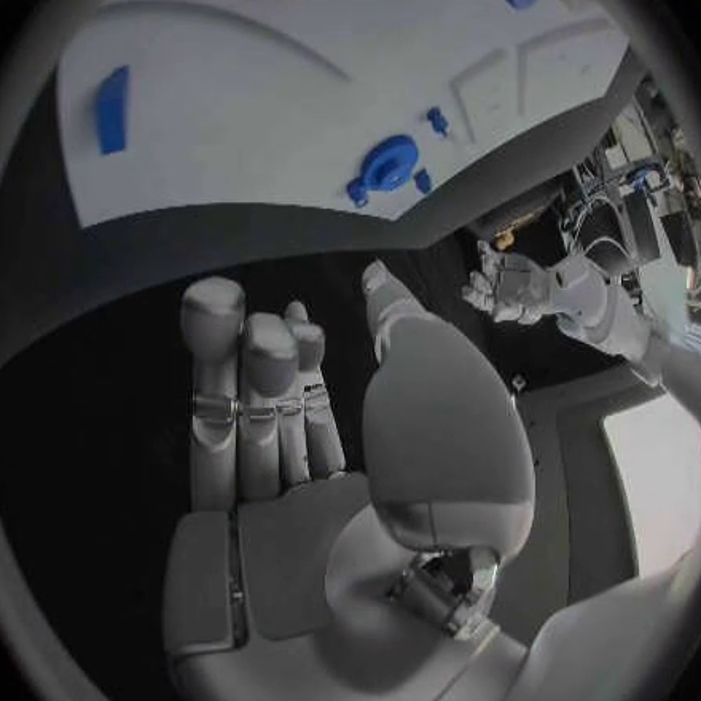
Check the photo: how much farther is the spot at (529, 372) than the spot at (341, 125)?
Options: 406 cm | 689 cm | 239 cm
239 cm
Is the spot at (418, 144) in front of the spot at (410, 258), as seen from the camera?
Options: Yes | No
Yes
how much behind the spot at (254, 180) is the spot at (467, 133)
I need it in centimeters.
3 cm.
